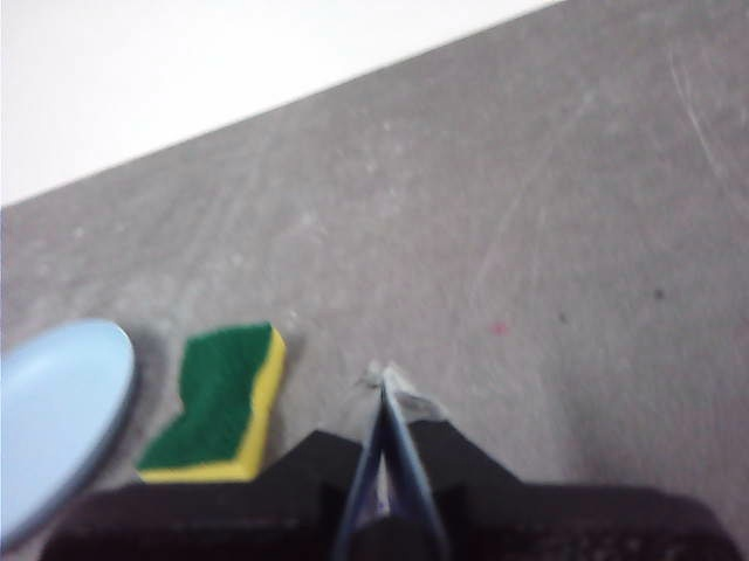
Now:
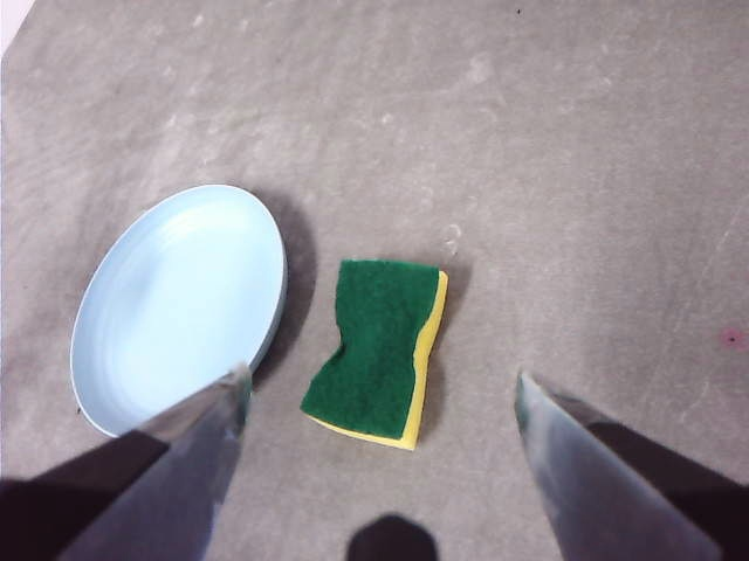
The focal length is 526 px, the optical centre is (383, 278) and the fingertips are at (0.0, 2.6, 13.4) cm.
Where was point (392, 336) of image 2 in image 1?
[230, 383]
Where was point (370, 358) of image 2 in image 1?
[209, 405]
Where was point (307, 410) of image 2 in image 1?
[141, 465]
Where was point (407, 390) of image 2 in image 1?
[242, 419]
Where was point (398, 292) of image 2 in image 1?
[236, 348]
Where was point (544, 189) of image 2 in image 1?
[359, 275]
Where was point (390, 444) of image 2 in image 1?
[222, 473]
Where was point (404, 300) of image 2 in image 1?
[241, 354]
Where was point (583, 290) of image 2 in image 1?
[392, 328]
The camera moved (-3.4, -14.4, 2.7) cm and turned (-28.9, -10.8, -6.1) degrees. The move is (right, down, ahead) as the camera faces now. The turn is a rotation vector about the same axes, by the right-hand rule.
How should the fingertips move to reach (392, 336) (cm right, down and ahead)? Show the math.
Match in image 1: (230, 383)
Lens distortion: small
With the camera's turn undone = (230, 383) rotated by (28.9, 10.8, 6.1) degrees = (336, 100)
Parallax in y = 100 − 336 = -236 px
Pixels from centre = 100 − 278 = -178 px
Depth = (focal length × move down − pixels from centre × move ahead) ÷ parallax = (526 × (-14.4) − (-178) × 2.7) ÷ (-236) = (-7574.4 − (-480.6)) ÷ (-236) = -7093.8 ÷ (-236) = 30.1 cm
Right of the camera = (x − centre x) × depth ÷ focal length = (392 − 383) × 30.1 ÷ 526 = 0.5 cm
Down from the camera = (y − centre y) × depth ÷ focal length = (336 − 278) × 30.1 ÷ 526 = 3.3 cm
Offset = (right, down, depth) − fingertips = (0.5, 3.3, 30.1) − (0.0, 2.6, 13.4) = (0.5, 0.7, 16.7) cm
If I closed now, would that point be between the fingertips? no
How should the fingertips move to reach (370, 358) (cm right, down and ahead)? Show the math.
Match in image 1: (209, 405)
Lens distortion: small
With the camera's turn undone = (209, 405) rotated by (28.9, 10.8, 6.1) degrees = (316, 120)
Parallax in y = 120 − 358 = -238 px
Pixels from centre = 120 − 278 = -158 px
Depth = (focal length × move down − pixels from centre × move ahead) ÷ parallax = (526 × (-14.4) − (-158) × 2.7) ÷ (-238) = (-7574.4 − (-426.6)) ÷ (-238) = -7147.8 ÷ (-238) = 30.0 cm
Right of the camera = (x − centre x) × depth ÷ focal length = (370 − 383) × 30.0 ÷ 526 = -0.7 cm
Down from the camera = (y − centre y) × depth ÷ focal length = (358 − 278) × 30.0 ÷ 526 = 4.6 cm
Offset = (right, down, depth) − fingertips = (-0.7, 4.6, 30.0) − (0.0, 2.6, 13.4) = (-0.7, 2.0, 16.6) cm
If I closed now, would that point be between the fingertips? no
